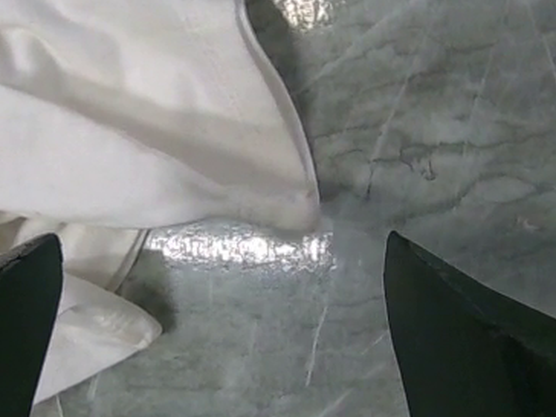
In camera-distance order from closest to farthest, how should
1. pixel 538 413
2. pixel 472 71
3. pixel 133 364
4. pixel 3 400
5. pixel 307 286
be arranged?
pixel 538 413, pixel 3 400, pixel 472 71, pixel 307 286, pixel 133 364

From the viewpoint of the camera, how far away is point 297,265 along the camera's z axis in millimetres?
209

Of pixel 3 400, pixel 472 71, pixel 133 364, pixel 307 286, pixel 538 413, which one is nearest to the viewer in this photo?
pixel 538 413

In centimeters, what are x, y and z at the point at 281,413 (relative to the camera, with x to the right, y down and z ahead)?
(0.1, 7.4, 22.3)

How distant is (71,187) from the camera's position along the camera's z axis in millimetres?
198

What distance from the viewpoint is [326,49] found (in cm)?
19.1

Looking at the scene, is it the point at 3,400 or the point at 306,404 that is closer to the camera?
the point at 3,400

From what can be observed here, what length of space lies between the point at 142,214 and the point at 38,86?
69mm

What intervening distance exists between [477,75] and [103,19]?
0.126m

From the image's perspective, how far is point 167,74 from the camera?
205 mm

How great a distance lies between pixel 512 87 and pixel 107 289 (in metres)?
0.159

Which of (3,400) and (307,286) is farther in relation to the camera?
(307,286)

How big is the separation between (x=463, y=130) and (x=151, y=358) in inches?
5.60

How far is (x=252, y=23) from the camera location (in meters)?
0.197

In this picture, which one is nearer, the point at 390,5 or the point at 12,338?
the point at 12,338

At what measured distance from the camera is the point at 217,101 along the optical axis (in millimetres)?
198

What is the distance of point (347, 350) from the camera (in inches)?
8.29

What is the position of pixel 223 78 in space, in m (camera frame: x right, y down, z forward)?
(-0.017, -0.041, 0.188)

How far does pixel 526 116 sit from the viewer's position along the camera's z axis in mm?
179

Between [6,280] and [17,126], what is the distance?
106 mm

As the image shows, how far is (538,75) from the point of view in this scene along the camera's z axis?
17.6 cm

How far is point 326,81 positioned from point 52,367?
0.152 m

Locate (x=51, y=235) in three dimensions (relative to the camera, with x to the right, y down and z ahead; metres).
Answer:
(-0.056, 0.007, 0.145)
